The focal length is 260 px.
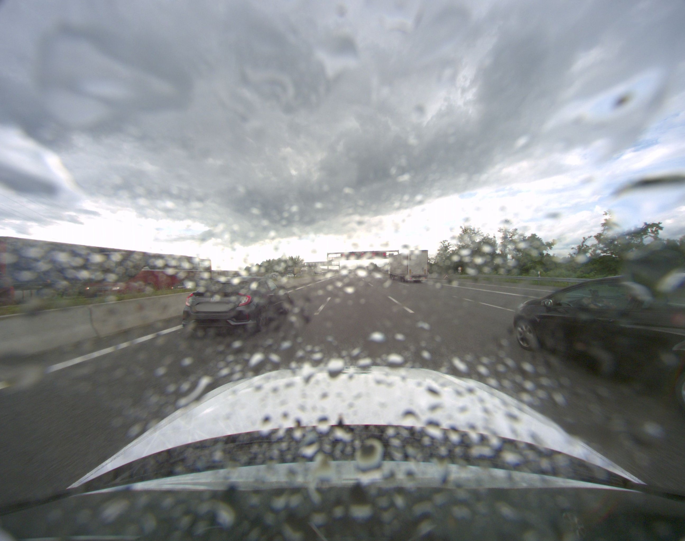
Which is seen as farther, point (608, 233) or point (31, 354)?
point (608, 233)

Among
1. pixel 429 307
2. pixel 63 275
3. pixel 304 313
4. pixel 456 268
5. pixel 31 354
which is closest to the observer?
pixel 31 354

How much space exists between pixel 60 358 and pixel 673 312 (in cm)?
933

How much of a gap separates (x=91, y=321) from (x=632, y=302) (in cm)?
1006

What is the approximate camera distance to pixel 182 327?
429 centimetres

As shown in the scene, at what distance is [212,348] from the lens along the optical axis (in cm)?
441

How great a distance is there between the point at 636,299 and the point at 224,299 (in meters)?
5.86

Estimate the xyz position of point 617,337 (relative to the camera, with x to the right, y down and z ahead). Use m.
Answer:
(3.34, 0.84, 3.17)

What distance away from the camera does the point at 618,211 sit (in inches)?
1031

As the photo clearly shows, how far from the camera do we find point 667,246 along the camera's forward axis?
77626 millimetres

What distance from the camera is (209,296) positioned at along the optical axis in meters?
4.70

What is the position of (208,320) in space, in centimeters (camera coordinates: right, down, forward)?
(-240, 88, 444)

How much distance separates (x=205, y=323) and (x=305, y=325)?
327cm

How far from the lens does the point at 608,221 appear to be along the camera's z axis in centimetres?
2652

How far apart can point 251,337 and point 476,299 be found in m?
11.3

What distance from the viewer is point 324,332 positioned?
6.43 m

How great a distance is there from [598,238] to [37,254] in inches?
1877

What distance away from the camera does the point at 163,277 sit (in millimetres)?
21949

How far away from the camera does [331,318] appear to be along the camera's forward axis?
27.4 ft

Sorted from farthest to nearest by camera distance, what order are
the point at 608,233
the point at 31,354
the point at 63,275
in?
the point at 608,233 → the point at 63,275 → the point at 31,354

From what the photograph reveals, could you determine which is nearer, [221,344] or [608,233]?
[221,344]

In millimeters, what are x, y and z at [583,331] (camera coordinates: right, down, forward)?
(3312, 864, 3592)
